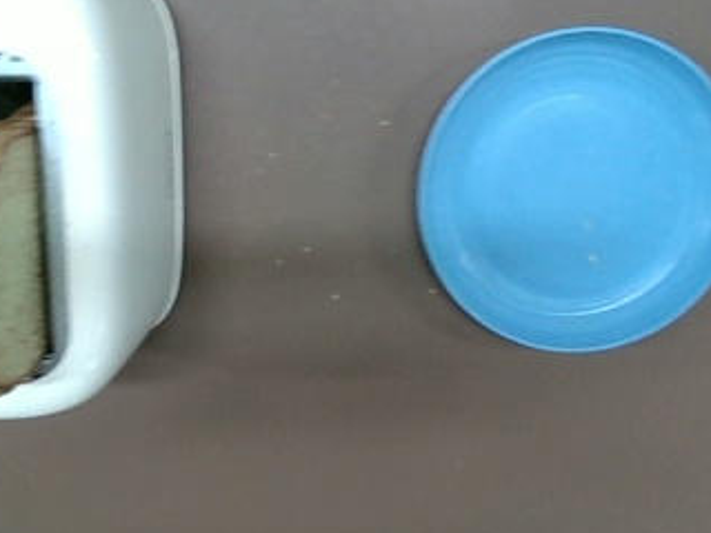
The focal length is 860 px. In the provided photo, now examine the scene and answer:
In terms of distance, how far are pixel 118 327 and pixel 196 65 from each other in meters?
0.191

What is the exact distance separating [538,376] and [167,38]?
0.319 meters

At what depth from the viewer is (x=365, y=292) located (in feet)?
1.830

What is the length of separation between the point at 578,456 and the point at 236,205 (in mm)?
285

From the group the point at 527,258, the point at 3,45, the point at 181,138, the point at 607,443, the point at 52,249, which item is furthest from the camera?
the point at 607,443

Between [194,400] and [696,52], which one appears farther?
[194,400]

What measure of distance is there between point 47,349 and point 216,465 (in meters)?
0.211

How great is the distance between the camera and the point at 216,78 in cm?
52.4

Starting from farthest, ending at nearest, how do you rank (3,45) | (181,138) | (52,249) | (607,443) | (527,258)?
1. (607,443)
2. (527,258)
3. (181,138)
4. (52,249)
5. (3,45)

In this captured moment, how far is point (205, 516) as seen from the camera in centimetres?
59.2

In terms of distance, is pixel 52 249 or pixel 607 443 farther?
pixel 607 443

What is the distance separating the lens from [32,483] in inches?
22.99

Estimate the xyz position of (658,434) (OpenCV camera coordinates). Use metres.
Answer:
(0.204, 0.113, 0.586)

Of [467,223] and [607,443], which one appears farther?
[607,443]

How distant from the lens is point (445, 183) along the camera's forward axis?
1.737 ft

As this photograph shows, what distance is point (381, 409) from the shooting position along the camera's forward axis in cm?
57.7

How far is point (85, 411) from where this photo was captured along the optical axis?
1.879 feet

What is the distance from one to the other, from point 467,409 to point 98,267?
285mm

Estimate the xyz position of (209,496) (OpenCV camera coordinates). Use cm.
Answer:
(-10.0, 15.7, 58.9)

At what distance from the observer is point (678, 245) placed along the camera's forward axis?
1.787 feet

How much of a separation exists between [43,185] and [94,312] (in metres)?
0.062

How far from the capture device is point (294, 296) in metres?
0.557

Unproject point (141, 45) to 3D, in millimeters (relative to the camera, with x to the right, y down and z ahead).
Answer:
(-108, -112, 429)
